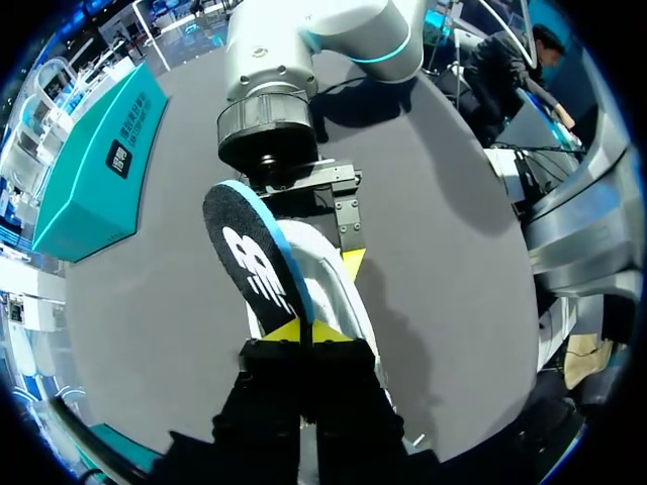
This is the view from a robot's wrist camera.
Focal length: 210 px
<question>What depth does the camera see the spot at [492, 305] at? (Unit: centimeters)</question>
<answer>Depth: 20.4 cm.</answer>
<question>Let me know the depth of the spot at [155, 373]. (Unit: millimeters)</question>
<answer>It's about 198 mm away.</answer>
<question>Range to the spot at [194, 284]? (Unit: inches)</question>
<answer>It's roughly 9.1 in from the lens.</answer>
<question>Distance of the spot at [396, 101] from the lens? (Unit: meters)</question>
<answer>About 0.297 m from the camera.</answer>
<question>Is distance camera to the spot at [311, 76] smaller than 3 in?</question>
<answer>No.</answer>
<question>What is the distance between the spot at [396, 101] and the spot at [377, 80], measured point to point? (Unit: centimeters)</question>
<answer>approx 8.9 cm</answer>
